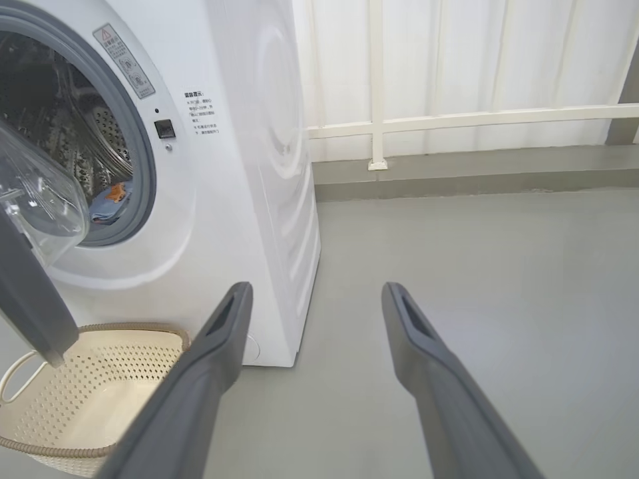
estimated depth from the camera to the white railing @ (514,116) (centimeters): 107.7
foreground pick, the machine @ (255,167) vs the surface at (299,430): machine @ (255,167)
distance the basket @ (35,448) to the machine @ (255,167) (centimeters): 44.8
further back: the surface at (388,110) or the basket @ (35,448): surface at (388,110)
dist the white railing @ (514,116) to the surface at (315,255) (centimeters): 82.6
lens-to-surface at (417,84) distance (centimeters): 108.9
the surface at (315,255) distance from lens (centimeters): 82.5
